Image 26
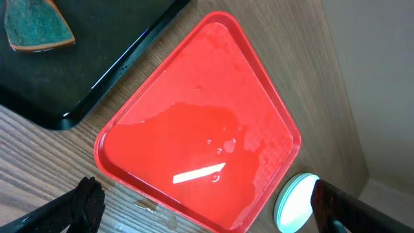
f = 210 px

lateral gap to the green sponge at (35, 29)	left 16 cm
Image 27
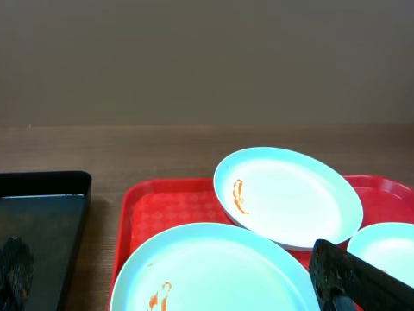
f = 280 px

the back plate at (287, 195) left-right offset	right 16 cm
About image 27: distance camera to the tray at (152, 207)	37 cm
